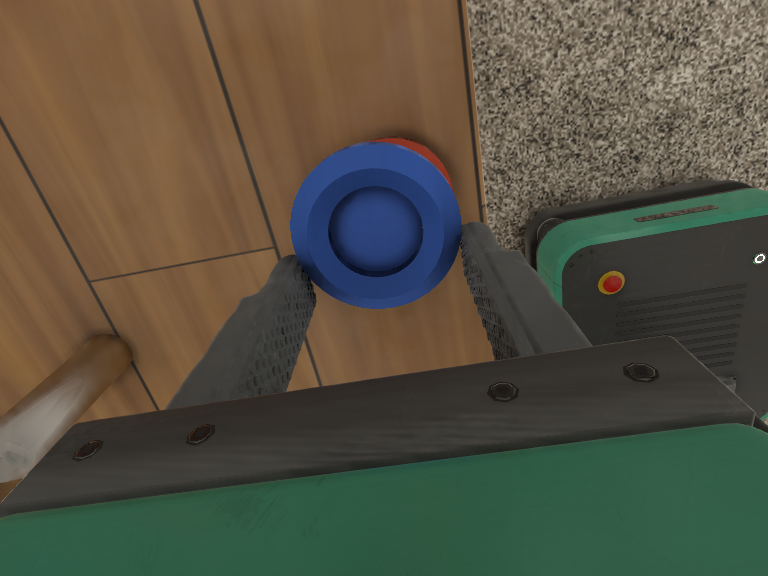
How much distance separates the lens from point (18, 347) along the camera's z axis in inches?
11.23

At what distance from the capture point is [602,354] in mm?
71

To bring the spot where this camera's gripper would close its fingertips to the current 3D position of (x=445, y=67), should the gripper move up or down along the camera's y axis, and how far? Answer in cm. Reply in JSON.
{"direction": "up", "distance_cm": 9.8}

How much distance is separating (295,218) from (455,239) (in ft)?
0.207

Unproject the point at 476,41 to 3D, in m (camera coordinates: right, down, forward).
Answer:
(0.184, -0.489, 0.854)

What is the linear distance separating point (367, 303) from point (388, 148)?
0.208 feet

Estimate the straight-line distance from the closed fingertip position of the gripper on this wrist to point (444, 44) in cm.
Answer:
11.2

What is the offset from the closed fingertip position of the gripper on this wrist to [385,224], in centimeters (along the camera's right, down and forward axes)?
(0.0, -1.6, -1.0)

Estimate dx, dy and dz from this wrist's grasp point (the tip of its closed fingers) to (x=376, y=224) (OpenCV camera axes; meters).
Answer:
(-0.003, -0.016, -0.010)

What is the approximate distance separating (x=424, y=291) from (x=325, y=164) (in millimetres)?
64

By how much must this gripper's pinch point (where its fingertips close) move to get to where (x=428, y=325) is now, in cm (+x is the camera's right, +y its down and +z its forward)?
(2.8, 3.4, 8.8)

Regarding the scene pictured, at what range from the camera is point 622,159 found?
37.31 inches

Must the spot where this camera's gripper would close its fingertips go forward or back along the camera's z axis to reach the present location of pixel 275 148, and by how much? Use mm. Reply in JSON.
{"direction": "forward", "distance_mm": 42}

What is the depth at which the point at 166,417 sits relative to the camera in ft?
0.258

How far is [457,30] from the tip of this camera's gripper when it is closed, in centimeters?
11.9

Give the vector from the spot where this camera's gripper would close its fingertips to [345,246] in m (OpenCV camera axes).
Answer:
(-0.016, -0.007, -0.006)

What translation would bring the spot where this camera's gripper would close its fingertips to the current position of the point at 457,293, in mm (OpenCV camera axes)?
(45, 13, 78)

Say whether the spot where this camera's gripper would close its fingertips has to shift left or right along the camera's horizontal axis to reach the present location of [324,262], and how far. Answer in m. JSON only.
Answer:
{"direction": "left", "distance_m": 0.024}

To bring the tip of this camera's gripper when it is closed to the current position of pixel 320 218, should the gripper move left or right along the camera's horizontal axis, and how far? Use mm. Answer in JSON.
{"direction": "left", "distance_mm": 25}

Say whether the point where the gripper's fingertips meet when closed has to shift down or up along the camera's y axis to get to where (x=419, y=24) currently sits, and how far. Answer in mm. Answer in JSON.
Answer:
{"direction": "up", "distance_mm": 114}
